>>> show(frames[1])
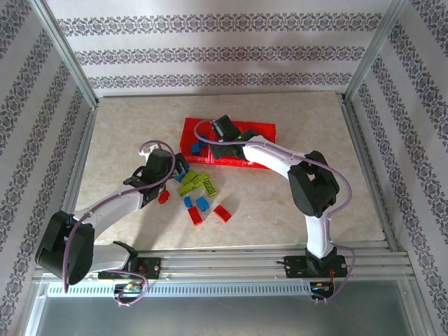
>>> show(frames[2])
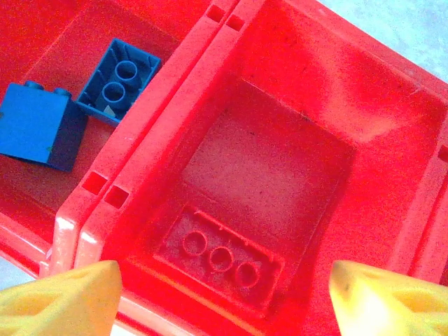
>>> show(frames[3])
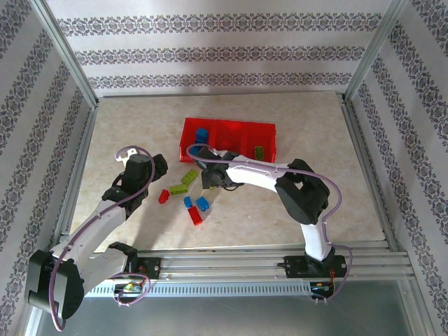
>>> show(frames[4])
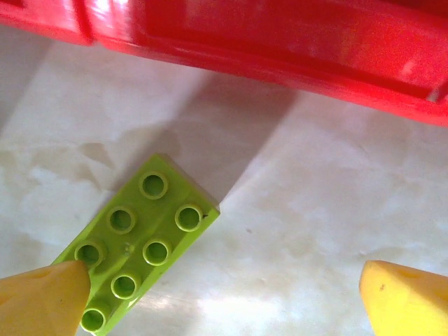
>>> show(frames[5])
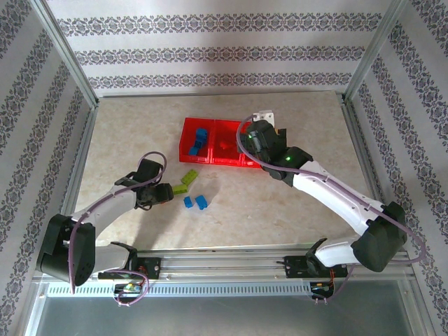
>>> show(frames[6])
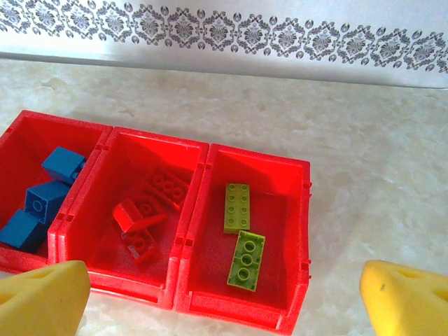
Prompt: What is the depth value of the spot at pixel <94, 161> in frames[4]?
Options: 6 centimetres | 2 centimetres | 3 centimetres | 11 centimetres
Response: 11 centimetres

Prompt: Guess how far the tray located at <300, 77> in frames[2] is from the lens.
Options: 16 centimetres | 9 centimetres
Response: 16 centimetres

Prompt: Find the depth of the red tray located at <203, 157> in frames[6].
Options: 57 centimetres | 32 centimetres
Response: 32 centimetres

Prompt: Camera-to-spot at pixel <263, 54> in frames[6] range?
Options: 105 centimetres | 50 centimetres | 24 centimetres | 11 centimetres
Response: 50 centimetres

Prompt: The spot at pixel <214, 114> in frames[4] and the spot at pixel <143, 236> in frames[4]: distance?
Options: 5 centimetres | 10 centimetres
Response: 5 centimetres

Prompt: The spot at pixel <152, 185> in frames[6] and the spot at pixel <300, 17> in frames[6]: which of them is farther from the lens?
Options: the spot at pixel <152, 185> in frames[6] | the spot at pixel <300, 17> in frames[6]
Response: the spot at pixel <300, 17> in frames[6]

